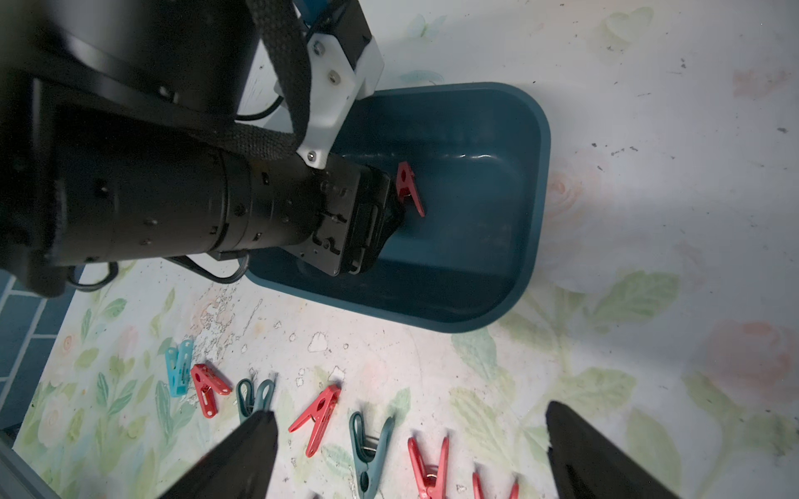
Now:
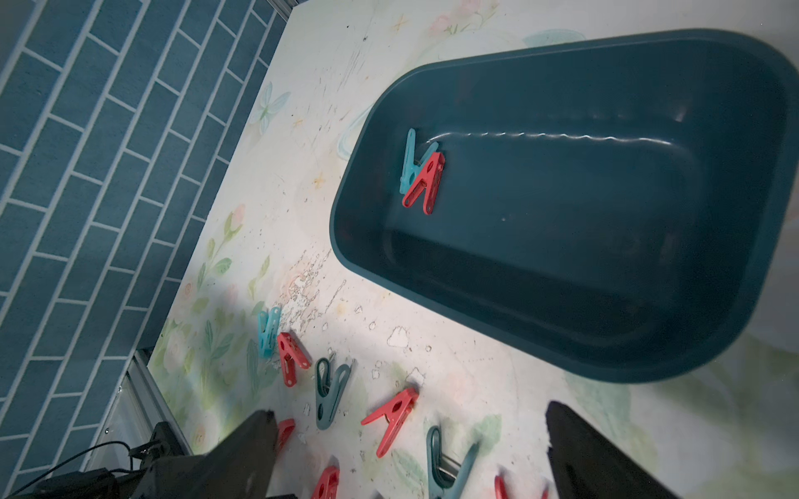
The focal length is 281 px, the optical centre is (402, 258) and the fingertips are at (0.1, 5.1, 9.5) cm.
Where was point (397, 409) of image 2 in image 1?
[321, 407]
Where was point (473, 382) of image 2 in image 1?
[385, 366]
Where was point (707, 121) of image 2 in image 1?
[514, 143]
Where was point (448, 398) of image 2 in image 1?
[366, 385]
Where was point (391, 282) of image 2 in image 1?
[308, 291]
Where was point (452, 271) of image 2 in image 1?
[360, 275]
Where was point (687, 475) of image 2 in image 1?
[533, 393]
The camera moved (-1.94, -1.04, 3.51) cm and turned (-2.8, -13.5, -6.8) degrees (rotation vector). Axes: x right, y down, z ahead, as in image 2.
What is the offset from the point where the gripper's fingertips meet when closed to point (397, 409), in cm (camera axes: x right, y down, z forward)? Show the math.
Same point in image 1: (321, 407)
Lens distortion: small
Without the rotation = (321, 407) rotated by (2.8, 13.5, 6.8) degrees = (375, 378)
Disparity in y = 378 − 409 = -31 px
Pixels from centre = 378 − 258 = 120 px
Depth = (focal length × move down − pixels from centre × move ahead) / disparity = (281 × (-1.04) − 120 × 3.51) / (-31) = (-292.24 − 421.2) / (-31) = -713.44 / (-31) = 23.0 cm
Right of the camera ≈ -0.5 cm
Down from the camera ≈ 11.6 cm
Offset = (right, down, depth) − fingertips = (-0.5, 11.6, 23.0) − (0.1, 5.1, 9.5) = (-0.6, 6.5, 13.5) cm
Would closing now pinch that exact spot? no
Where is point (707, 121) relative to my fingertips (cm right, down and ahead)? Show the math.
Same point in image 1: (514, 143)
Lens distortion: small
Without the rotation = (514, 143) rotated by (2.8, 13.5, 6.8) degrees = (621, 129)
Disparity in x = 621 − 707 = -86 px
Pixels from centre = 621 − 402 = 219 px
Depth = (focal length × move right − pixels from centre × move ahead) / disparity = (281 × (-1.94) − 219 × 3.51) / (-86) = (-545.14 − 768.69) / (-86) = -1313.83 / (-86) = 15.3 cm
Right of the camera ≈ 16.6 cm
Down from the camera ≈ -7.0 cm
Offset = (right, down, depth) − fingertips = (16.6, -7.0, 15.3) − (0.1, 5.1, 9.5) = (16.5, -12.1, 5.8) cm
Would closing now pinch that exact spot? no
